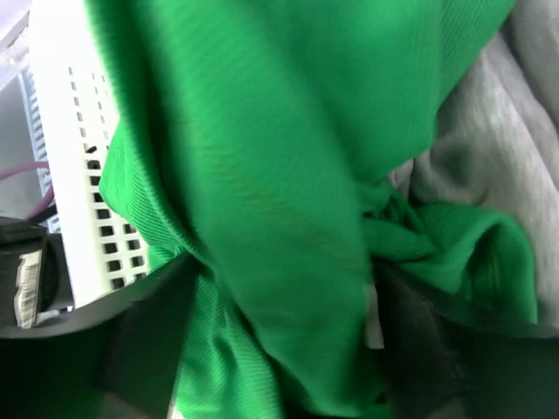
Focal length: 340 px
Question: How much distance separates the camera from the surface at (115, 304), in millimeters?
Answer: ~88 mm

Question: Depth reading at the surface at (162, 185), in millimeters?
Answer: ~94 mm

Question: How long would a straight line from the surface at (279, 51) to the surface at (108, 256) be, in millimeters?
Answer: ~166 mm

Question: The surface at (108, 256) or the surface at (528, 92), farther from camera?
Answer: the surface at (108, 256)

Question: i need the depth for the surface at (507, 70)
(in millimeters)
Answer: ~109 mm

